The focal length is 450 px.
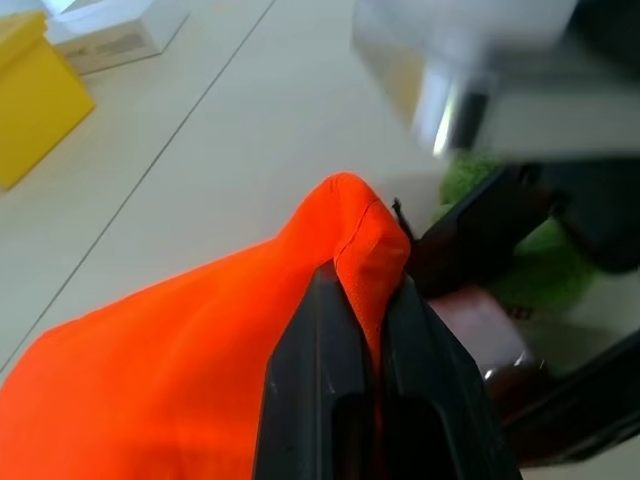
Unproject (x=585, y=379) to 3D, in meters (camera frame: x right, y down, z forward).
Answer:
(0.053, 0.028, 0.088)

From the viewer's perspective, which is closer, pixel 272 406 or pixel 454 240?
pixel 272 406

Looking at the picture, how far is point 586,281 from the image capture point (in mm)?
141

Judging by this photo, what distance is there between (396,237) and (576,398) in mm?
50

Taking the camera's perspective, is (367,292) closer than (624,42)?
No

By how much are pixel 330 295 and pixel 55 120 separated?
1.263 ft

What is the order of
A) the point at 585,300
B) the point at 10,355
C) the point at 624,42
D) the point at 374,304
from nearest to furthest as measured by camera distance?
the point at 624,42
the point at 374,304
the point at 585,300
the point at 10,355

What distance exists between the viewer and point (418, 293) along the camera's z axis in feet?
0.245

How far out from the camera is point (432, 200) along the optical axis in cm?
18.3

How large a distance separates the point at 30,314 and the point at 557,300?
0.258 m

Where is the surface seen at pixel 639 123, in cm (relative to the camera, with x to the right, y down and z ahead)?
(4.4, -1.6, 6.1)

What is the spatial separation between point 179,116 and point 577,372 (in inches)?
12.01

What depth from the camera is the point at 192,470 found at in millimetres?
110

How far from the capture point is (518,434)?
0.305 feet

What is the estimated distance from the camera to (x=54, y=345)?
0.187 m

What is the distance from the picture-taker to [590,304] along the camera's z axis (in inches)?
5.47

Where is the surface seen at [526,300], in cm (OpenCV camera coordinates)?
(6.6, 1.9, 14.4)

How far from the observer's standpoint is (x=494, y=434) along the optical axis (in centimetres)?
5.9

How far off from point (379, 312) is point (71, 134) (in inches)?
15.53

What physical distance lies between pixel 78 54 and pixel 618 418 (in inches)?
20.03

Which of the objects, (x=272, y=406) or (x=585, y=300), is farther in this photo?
(x=585, y=300)

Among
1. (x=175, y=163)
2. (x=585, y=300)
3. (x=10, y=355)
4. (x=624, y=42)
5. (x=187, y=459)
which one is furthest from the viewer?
(x=175, y=163)

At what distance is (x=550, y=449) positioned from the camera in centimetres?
9.2
